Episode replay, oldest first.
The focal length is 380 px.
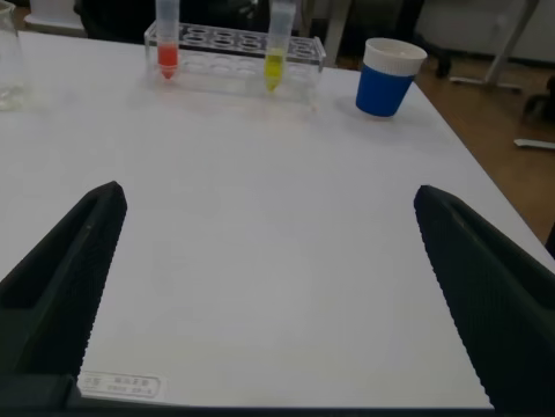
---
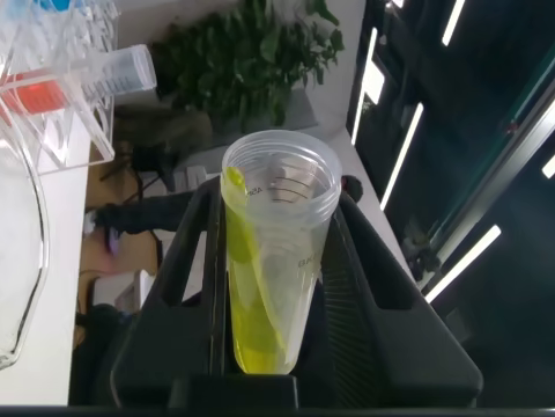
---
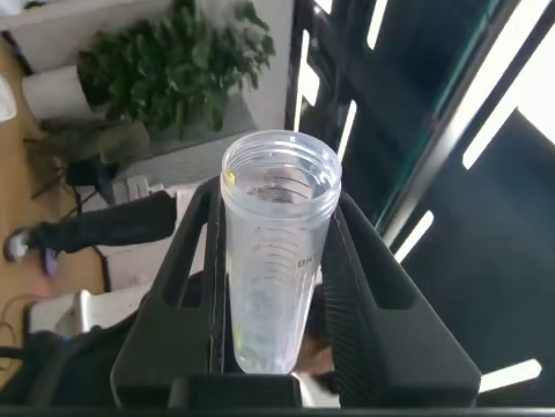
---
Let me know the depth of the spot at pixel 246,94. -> 353.2 cm
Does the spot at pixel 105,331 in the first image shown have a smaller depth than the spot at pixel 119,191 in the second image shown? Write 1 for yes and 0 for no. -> 1
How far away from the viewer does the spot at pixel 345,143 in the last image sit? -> 499.2 cm
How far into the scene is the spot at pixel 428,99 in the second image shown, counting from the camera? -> 436.0 cm
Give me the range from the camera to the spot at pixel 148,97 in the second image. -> 286.1 cm
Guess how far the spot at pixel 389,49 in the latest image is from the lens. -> 394.4 cm
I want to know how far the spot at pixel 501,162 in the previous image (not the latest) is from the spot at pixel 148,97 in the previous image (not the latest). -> 299.9 cm
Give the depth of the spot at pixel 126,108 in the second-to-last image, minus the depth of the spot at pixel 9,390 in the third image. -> 209.4 cm
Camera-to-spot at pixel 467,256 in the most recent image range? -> 402.4 cm
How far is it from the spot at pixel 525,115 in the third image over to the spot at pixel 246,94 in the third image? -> 220.1 cm
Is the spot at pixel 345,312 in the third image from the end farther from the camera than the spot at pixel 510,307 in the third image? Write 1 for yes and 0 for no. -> 0
